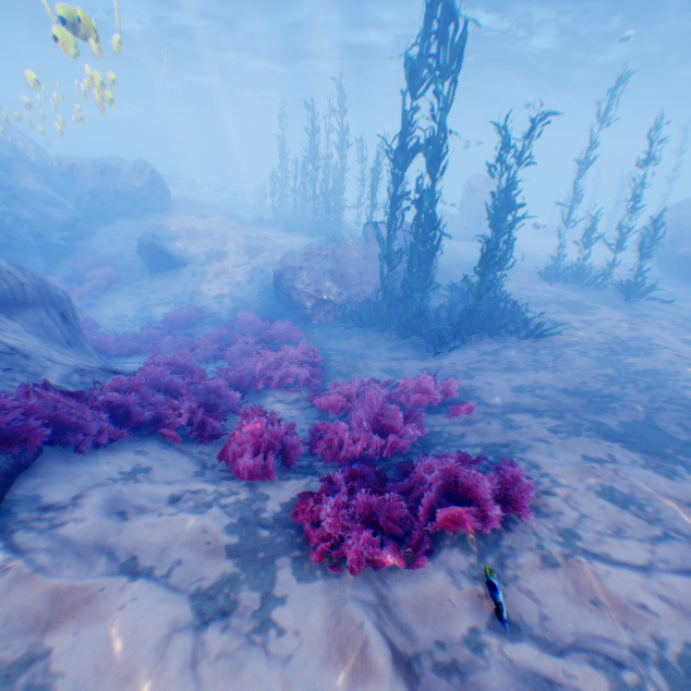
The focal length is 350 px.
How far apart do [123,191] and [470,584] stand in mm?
23993

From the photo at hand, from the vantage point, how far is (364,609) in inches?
101

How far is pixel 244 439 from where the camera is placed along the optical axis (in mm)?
3923

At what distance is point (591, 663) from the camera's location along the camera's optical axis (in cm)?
237

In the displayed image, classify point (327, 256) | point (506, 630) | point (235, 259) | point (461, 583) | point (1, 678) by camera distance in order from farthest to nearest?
point (235, 259) → point (327, 256) → point (461, 583) → point (506, 630) → point (1, 678)

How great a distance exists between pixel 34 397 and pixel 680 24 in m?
33.5

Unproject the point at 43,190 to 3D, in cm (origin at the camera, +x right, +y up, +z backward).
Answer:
(-1461, 748, -1683)

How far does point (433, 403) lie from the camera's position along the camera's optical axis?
6583 mm

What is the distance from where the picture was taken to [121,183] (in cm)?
1953

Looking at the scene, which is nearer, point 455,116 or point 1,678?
point 1,678

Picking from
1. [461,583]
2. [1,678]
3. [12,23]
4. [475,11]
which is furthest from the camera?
[12,23]

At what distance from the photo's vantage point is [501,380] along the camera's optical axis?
7.45 meters

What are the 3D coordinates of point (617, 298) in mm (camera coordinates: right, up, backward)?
(9760, 1688, -12565)

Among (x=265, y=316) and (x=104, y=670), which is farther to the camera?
(x=265, y=316)

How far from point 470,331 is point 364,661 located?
27.4 ft

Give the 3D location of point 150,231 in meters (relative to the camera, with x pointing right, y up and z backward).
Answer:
(-8.64, 5.04, -15.48)

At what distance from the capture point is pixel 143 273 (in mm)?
15982

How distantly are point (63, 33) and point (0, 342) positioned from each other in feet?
19.5

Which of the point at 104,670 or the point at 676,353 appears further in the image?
the point at 676,353

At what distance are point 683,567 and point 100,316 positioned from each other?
15841 mm

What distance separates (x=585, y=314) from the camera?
1060 cm

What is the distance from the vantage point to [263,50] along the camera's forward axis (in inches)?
1118

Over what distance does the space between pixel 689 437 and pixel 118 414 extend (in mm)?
7943
